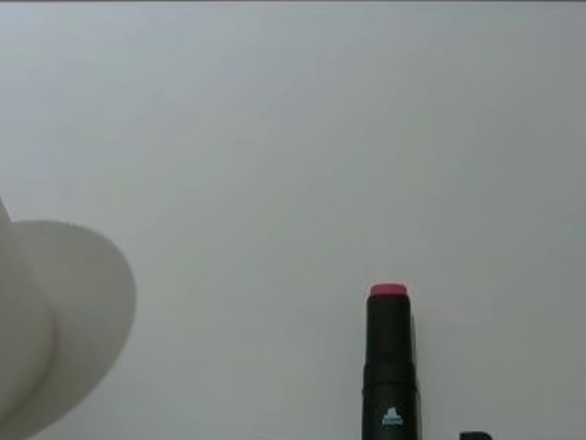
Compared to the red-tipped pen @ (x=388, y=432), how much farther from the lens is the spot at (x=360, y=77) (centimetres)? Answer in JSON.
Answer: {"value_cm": 13.3}
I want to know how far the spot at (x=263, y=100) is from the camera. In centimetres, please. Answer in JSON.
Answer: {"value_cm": 30.2}
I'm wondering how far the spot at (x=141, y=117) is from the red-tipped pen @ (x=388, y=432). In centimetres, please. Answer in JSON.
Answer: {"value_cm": 18.7}
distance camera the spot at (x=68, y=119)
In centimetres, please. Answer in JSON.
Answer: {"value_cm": 30.9}
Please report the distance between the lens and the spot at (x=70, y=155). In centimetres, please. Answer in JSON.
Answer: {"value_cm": 29.2}
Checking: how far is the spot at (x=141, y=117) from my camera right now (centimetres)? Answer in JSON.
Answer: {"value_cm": 30.3}
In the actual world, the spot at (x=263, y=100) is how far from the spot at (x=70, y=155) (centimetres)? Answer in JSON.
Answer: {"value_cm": 8.3}
